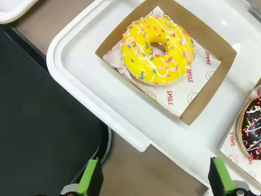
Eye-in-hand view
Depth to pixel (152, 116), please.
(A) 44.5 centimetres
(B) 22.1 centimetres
B
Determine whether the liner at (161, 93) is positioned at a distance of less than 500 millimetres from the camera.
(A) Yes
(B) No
A
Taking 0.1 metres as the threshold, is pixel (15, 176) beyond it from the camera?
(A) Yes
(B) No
A
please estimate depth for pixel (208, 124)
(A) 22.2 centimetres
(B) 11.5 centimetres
A
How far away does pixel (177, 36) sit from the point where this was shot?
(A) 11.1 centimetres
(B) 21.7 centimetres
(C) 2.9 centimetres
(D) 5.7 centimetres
B
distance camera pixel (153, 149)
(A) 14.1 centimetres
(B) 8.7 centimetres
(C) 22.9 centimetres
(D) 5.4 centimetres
C
